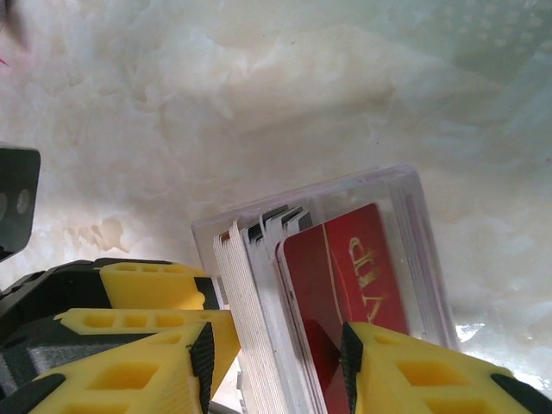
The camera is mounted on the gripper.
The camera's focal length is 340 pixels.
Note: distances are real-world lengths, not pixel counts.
distance from the spot at 193,93 to the spot at 140,148 is roughly 59 millimetres
The direct distance between the spot at 307,340 and the spot at 230,210 works out to 110 millimetres.
The depth of the spot at 140,148 is 228 millimetres.
